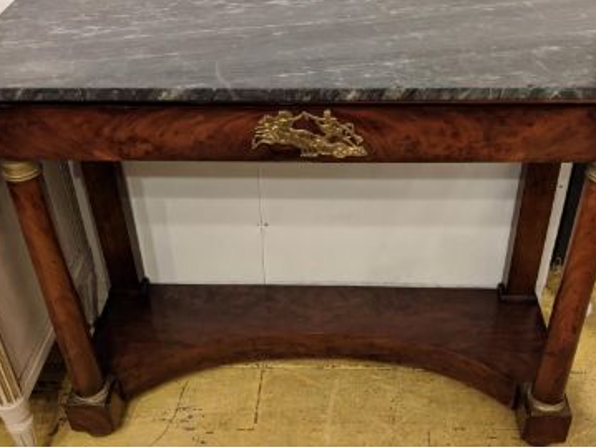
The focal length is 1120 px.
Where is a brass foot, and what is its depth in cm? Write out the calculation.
Location: (542, 419)
Endpoints: (518, 399), (565, 439)
Size in pixels = sqrt((565 - 518)^2 + (439 - 399)^2) = 62 px
Physical size ≈ 12.7 cm
Distance = focal length * physical size / size in pixels = 1120 * 12.7 / 62 = 229.4 cm
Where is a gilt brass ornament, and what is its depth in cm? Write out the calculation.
Location: (309, 138)
Endpoints: (256, 127), (364, 147)
Size in pixels = sqrt((364 - 256)^2 + (147 - 127)^2) = 110 px
Physical size ≈ 18.8 cm
Distance = focal length * physical size / size in pixels = 1120 * 18.8 / 110 = 191.4 cm
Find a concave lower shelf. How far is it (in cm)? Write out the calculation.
Location: (322, 331)
Endpoints: (97, 328), (545, 334)
Size in pixels = sqrt((545 - 97)^2 + (334 - 328)^2) = 448 px
Physical size ≈ 100.4 cm
Distance = focal length * physical size / size in pixels = 1120 * 100.4 / 448 = 251.0 cm
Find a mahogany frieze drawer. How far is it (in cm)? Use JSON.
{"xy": [312, 132], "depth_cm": 192.1}
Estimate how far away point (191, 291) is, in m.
2.63
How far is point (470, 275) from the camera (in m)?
2.63
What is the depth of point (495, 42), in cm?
199.1
